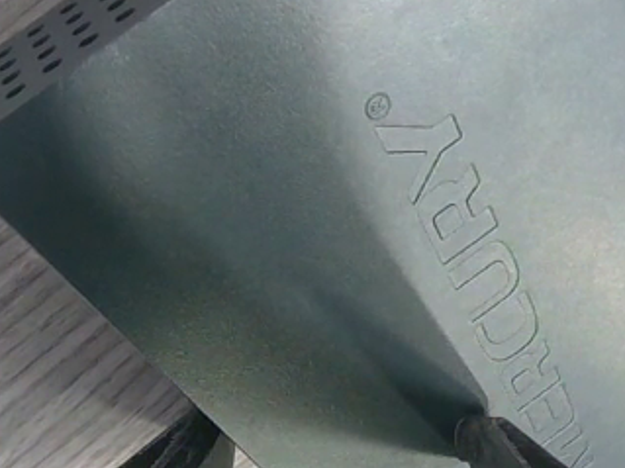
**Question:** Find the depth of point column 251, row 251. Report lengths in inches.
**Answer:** Somewhere near 4.2 inches.

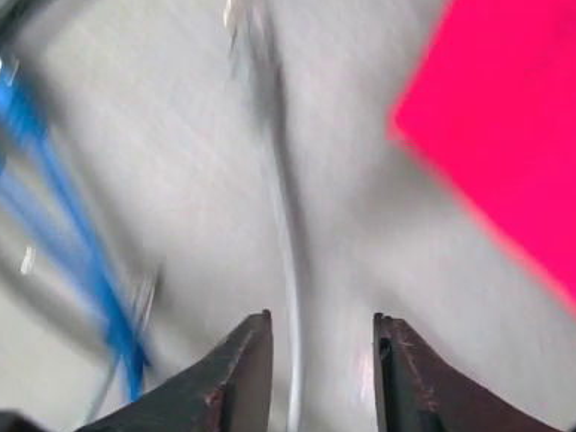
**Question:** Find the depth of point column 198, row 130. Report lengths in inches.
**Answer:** Somewhere near 8.6 inches.

